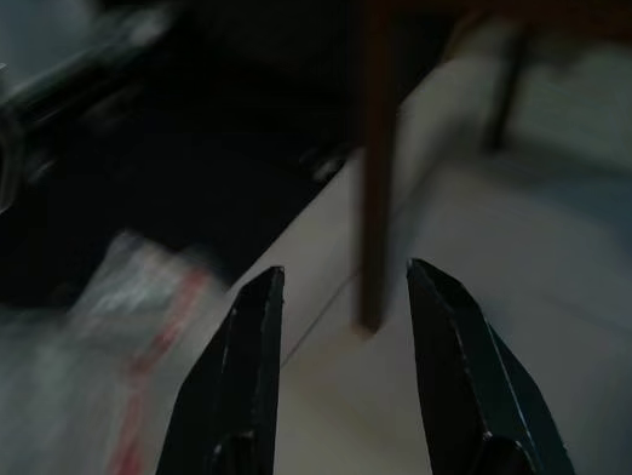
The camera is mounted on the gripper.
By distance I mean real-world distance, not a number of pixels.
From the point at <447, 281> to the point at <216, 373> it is 1.9 in.
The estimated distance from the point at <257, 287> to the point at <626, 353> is 38.5 in.
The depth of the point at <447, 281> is 3.9 in.
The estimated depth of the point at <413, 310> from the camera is 4.3 in.
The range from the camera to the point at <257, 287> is 3.9 in.
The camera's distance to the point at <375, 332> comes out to 37.3 in.
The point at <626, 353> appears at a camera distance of 34.7 in.
